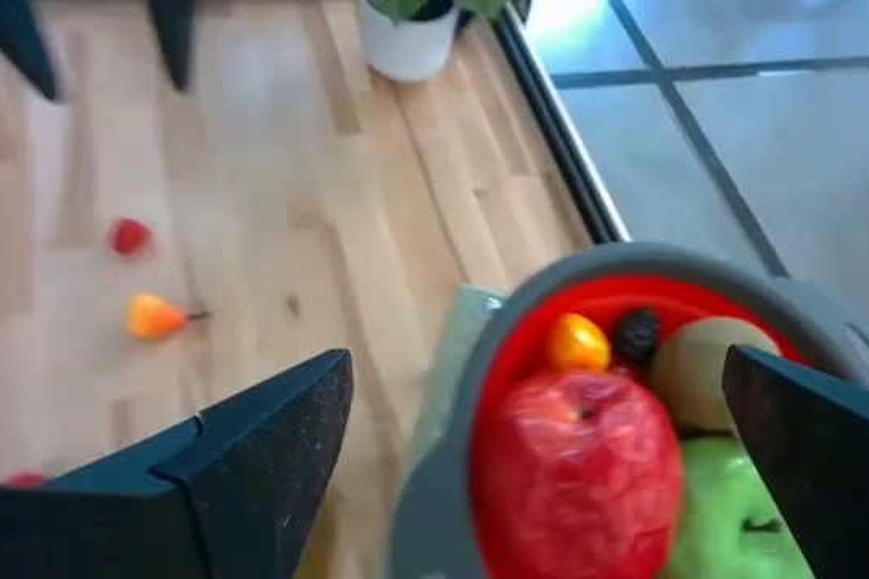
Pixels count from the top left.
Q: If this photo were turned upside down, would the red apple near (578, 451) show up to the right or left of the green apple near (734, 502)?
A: right
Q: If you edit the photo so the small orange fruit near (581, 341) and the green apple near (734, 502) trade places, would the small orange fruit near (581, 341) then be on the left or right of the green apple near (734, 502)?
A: right
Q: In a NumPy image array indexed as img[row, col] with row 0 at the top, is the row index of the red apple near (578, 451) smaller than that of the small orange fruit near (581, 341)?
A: no
